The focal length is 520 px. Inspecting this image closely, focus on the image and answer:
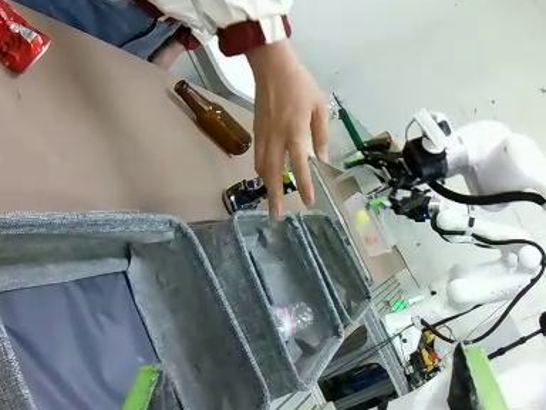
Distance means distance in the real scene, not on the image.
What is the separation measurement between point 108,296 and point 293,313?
0.398 m

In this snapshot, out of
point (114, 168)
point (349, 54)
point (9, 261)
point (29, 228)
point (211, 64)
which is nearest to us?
point (29, 228)

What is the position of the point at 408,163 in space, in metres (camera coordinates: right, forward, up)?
(0.246, 0.909, 0.076)

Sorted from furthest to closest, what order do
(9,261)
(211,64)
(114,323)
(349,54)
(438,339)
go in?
1. (349,54)
2. (438,339)
3. (211,64)
4. (114,323)
5. (9,261)

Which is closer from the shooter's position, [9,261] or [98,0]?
[9,261]

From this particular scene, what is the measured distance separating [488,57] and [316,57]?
1.268m

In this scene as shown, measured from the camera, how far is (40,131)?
516 millimetres

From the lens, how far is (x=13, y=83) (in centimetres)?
50.9

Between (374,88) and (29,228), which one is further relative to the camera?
(374,88)

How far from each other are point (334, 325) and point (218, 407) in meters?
0.333

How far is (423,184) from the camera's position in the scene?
3.052 ft

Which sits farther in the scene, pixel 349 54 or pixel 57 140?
pixel 349 54

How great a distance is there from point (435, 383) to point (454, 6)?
324.8 centimetres

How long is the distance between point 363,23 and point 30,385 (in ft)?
11.080

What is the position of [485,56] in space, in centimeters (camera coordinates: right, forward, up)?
(156.0, 345.4, 108.5)

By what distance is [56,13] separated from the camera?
2.326ft

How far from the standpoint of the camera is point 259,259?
32.35 inches

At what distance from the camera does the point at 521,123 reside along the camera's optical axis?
331.5cm

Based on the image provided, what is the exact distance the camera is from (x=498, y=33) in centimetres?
341.1

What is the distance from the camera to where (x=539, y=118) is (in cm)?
324.5

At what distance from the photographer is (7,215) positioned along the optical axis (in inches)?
11.90

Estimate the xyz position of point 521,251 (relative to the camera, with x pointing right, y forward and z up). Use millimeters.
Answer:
(1005, 1916, -175)

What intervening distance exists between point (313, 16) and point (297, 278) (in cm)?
258.5
